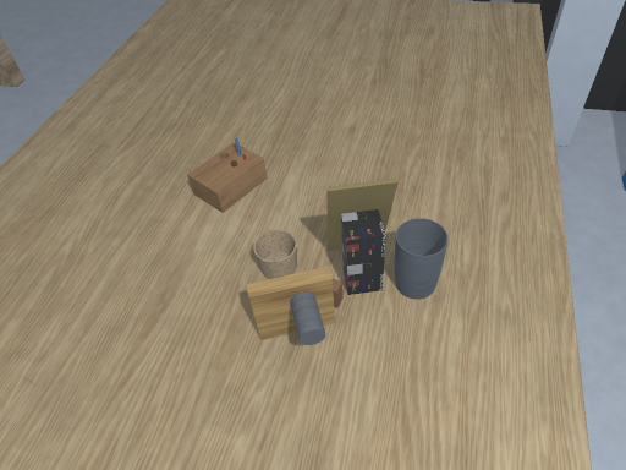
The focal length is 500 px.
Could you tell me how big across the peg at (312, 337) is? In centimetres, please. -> 3
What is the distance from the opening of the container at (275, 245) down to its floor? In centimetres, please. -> 5
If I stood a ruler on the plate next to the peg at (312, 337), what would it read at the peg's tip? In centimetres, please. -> 6
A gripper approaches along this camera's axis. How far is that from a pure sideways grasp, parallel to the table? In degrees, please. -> 48
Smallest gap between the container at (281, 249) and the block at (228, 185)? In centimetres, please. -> 13
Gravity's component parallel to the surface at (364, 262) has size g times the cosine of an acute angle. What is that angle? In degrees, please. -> 0
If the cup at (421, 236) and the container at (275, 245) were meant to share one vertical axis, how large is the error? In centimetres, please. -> 21
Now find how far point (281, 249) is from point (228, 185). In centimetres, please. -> 15
